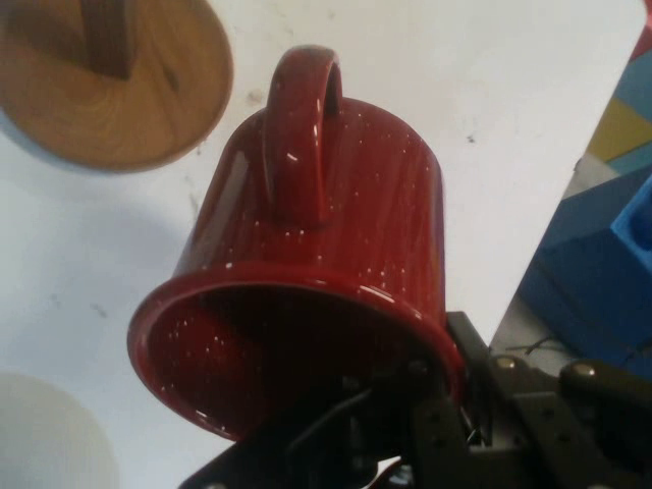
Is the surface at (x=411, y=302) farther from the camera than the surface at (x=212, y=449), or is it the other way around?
the surface at (x=212, y=449)
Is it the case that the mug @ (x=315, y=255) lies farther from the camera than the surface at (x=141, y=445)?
nope
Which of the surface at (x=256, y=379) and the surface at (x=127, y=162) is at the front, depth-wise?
the surface at (x=256, y=379)
